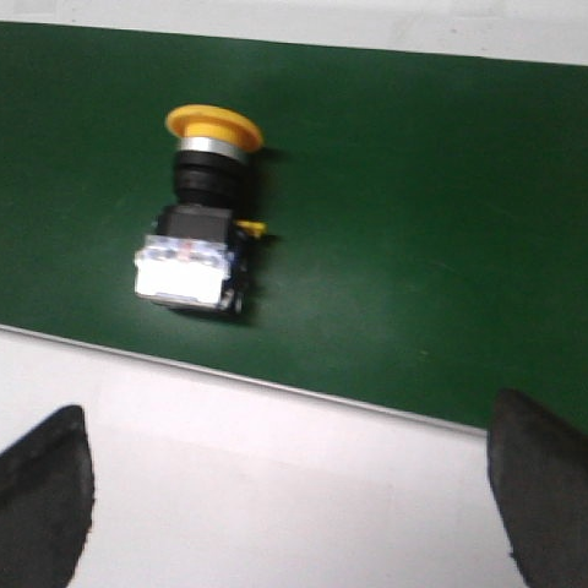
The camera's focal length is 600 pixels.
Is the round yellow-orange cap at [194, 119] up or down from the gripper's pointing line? up
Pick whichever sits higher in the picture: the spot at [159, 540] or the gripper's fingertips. the gripper's fingertips
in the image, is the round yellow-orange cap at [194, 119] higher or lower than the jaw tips higher
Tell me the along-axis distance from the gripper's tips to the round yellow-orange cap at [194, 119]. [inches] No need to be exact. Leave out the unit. 5
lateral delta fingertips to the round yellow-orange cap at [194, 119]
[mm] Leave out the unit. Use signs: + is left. +35
